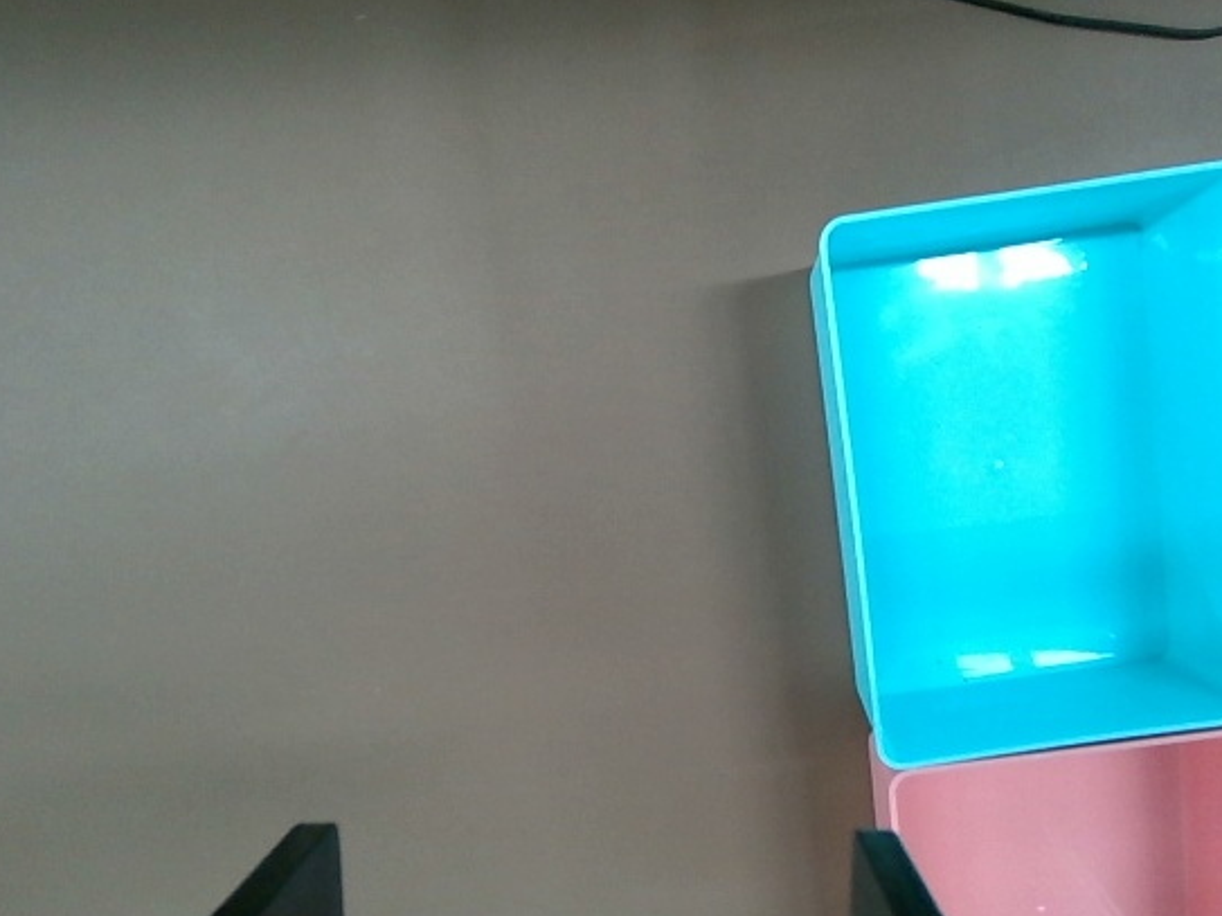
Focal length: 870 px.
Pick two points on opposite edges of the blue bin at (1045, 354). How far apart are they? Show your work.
Real size ≈ 31.3 cm
Edges: (1029, 189), (1092, 741)
Size in pixels = √((1092 - 1029)² + (741 - 189)²) = 556 px
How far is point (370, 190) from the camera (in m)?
0.56
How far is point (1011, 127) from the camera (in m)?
0.55
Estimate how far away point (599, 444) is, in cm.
58.0
